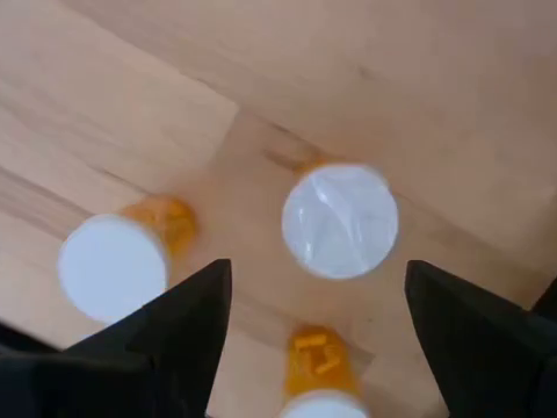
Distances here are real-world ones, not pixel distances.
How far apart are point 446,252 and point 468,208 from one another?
2.9 centimetres

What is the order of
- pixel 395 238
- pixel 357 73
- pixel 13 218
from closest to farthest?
pixel 395 238 < pixel 357 73 < pixel 13 218

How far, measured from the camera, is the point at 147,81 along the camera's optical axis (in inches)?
7.99

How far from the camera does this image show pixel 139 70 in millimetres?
202

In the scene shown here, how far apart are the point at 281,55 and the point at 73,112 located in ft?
0.39

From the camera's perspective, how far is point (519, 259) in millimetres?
219

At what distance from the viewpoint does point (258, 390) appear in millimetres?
252

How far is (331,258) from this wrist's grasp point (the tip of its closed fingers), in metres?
0.05

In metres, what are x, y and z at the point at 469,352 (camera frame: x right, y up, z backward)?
(0.039, -0.030, -0.076)

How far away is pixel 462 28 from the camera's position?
18.9cm

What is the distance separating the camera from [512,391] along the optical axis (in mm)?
64

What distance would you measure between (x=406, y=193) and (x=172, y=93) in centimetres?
14.1

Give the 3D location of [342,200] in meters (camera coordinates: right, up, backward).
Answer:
(0.026, 0.004, -0.152)

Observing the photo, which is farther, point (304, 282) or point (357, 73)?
point (304, 282)

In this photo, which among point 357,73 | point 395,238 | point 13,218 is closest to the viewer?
point 395,238

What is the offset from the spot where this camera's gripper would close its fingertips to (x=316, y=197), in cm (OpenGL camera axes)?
(0.2, 2.3, -4.4)

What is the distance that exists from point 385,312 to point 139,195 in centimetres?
16.4

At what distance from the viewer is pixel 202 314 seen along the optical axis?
0.08 m

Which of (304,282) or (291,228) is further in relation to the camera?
(304,282)

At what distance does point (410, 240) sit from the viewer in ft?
0.72

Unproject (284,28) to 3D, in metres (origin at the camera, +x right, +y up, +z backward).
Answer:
(0.003, 0.093, -0.193)

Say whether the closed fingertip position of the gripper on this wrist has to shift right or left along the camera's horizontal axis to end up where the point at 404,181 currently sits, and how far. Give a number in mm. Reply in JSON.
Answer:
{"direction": "right", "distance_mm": 57}

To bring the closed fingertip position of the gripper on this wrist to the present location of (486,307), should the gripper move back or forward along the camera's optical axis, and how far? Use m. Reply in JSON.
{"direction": "back", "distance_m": 0.037}

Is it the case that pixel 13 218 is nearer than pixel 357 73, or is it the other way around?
pixel 357 73

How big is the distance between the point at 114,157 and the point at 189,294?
161mm

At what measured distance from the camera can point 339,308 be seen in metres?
0.23

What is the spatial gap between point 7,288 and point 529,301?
0.33 m
